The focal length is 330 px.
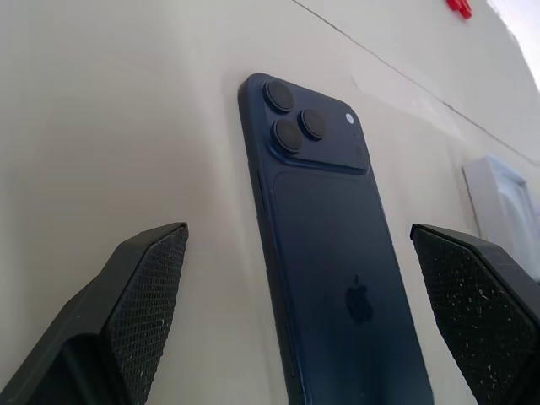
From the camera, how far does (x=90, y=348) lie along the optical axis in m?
0.056

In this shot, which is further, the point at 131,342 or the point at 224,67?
the point at 224,67

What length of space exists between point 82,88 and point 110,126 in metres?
0.015

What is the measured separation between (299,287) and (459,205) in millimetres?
206

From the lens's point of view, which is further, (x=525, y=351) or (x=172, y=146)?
(x=172, y=146)

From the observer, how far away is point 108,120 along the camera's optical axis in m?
0.104

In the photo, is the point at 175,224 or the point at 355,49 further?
the point at 355,49

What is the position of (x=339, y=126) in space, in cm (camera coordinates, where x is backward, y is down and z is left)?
(-16.7, -3.9, -3.5)

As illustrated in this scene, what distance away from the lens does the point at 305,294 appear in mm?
116

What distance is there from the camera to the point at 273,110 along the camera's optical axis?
0.140m

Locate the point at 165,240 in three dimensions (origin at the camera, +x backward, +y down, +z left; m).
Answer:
(-0.083, 0.009, 0.026)

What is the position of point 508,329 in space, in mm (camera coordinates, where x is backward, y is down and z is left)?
(-61, 23, -44)

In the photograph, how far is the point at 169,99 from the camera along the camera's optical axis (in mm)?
120

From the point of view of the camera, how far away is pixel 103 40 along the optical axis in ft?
0.366

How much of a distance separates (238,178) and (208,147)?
0.016 metres

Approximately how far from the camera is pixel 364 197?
163 millimetres

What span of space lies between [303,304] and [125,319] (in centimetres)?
6.7

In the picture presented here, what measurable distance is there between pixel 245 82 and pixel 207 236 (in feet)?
0.228

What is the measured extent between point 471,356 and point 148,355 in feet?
0.234

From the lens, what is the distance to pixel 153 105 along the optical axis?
4.52 inches

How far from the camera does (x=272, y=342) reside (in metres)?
0.112

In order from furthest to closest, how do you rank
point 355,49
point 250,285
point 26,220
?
1. point 355,49
2. point 250,285
3. point 26,220

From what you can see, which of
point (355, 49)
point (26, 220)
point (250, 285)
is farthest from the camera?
point (355, 49)
